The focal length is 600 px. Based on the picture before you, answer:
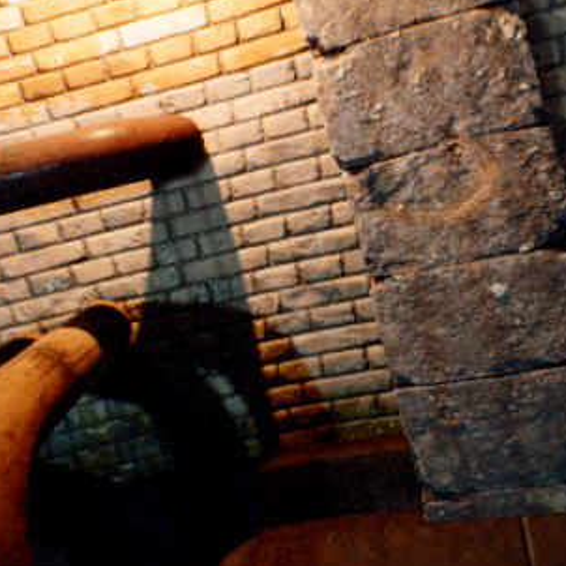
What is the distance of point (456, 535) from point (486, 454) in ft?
0.95

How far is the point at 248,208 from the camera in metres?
2.25

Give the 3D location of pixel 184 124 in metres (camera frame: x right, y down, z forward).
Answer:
(-0.35, -0.58, 2.11)

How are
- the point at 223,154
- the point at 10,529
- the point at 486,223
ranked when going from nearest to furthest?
the point at 10,529 < the point at 486,223 < the point at 223,154

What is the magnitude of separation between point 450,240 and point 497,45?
62 centimetres

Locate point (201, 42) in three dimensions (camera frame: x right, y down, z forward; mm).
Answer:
(-299, -896, 2124)

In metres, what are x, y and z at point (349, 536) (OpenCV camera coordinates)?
(0.24, 0.87, 2.24)

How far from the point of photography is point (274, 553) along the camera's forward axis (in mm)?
2286

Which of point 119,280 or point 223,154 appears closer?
point 223,154

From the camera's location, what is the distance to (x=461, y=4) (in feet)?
5.58

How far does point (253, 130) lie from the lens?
2167 millimetres

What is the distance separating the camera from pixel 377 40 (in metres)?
1.80

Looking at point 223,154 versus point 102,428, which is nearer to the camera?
point 223,154

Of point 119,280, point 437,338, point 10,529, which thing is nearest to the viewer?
point 10,529

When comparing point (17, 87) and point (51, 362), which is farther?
point (17, 87)

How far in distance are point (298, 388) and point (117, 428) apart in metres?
0.75

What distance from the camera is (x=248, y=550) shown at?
2326 mm

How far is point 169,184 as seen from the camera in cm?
227

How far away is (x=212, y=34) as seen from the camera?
2113 mm

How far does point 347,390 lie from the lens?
92.0 inches

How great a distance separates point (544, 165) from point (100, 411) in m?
1.90

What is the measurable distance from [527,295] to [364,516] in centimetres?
102

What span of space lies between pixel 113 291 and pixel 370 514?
127 cm
